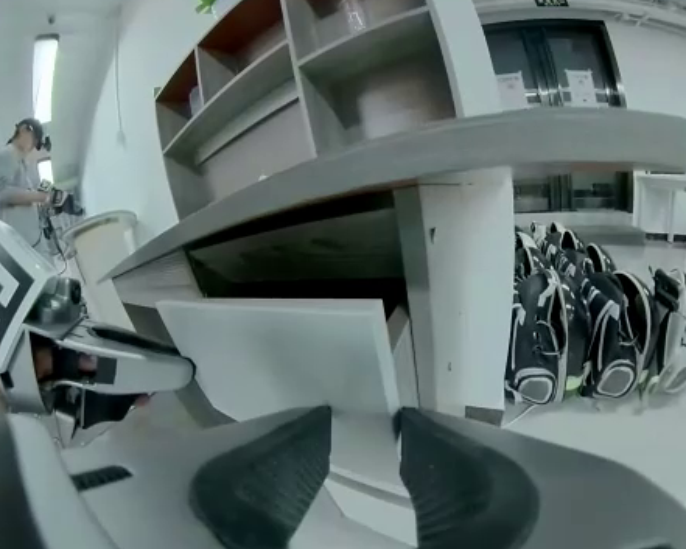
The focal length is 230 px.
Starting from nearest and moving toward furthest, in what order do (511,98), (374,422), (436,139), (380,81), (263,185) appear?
(436,139) → (263,185) → (374,422) → (380,81) → (511,98)

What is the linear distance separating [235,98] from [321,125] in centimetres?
29.6

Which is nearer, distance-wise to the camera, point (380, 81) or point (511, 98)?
point (380, 81)

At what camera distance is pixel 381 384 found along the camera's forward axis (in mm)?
92

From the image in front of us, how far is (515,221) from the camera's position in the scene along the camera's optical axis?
7.532ft

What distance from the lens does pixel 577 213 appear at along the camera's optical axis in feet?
6.20

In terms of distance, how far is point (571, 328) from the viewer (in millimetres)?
476

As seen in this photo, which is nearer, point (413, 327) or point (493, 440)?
point (493, 440)

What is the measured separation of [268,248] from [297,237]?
3.0 cm

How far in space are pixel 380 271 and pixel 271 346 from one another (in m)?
0.07

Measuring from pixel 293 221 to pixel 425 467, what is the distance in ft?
0.45

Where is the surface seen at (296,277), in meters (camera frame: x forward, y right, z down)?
(0.173, -0.034, 0.002)

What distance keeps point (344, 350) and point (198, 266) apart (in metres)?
0.19

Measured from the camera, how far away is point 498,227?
0.39m

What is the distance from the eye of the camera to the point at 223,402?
6.29 inches

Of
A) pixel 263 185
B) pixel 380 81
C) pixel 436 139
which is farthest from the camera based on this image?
pixel 380 81

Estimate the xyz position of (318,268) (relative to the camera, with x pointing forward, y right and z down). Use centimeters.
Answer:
(15.4, -1.6, -0.4)

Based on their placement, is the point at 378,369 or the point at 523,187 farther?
the point at 523,187

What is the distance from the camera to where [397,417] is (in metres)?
0.10

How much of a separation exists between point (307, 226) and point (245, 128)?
67.8 cm

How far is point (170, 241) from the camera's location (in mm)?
122

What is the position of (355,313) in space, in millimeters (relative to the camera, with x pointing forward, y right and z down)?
(88, 5, 15)

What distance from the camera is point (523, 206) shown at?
2307 mm
